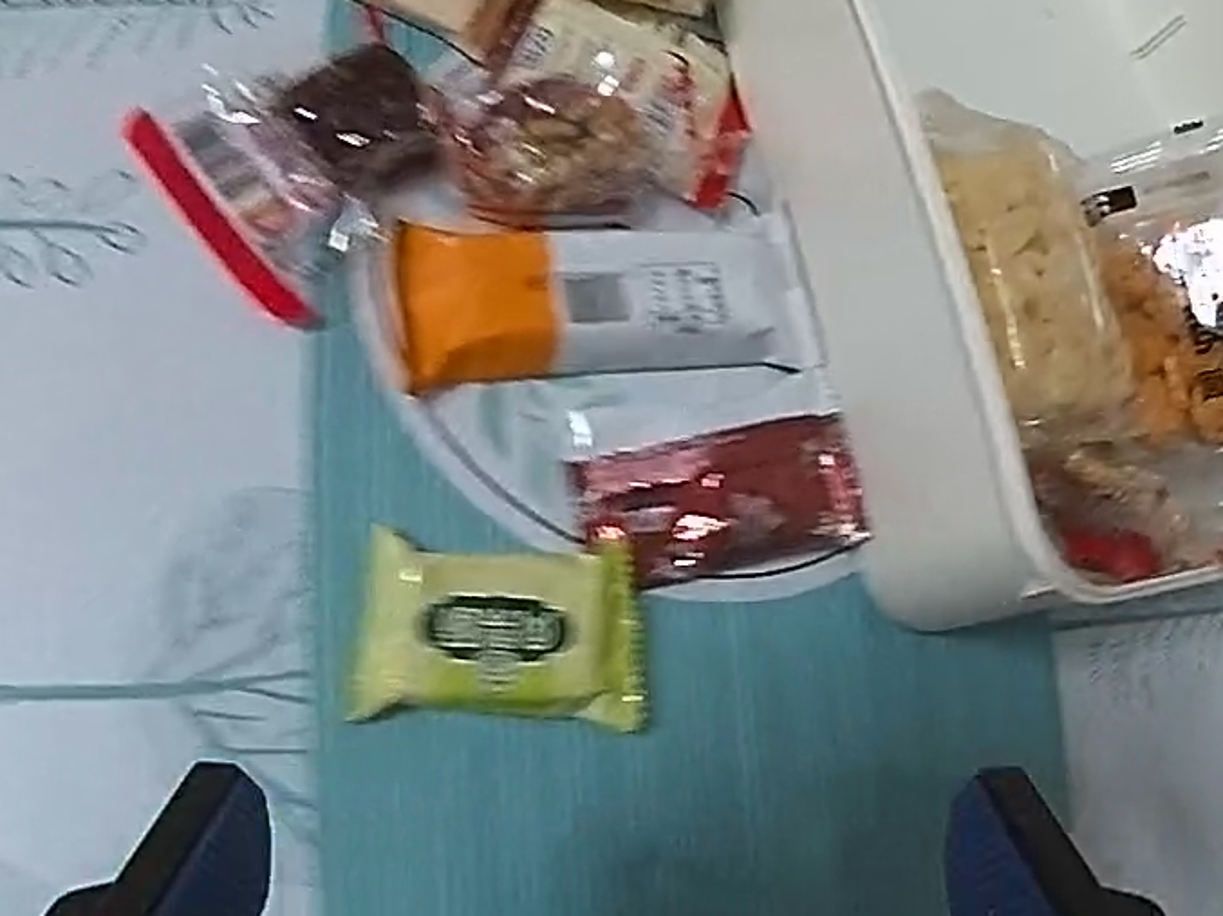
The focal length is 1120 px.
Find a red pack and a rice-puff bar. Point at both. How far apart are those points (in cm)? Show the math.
Red pack: pixel (723, 497), depth ≈ 29.9 cm
Rice-puff bar: pixel (1026, 277), depth ≈ 29.4 cm
Difference across the image ≈ 10.7 cm
Depth difference = 29.9 - 29.4 = 0.5 cm
Total distance = √(difference across the image² + depth difference²) = √(10.7² + 0.5²) = 10.7 cm
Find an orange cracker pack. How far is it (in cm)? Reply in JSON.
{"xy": [1218, 340], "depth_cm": 30.1}
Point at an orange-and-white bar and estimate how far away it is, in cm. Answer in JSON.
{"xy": [582, 302], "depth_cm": 29.8}
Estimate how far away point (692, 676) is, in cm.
29.6
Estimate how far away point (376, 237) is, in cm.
30.5
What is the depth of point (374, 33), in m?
0.33
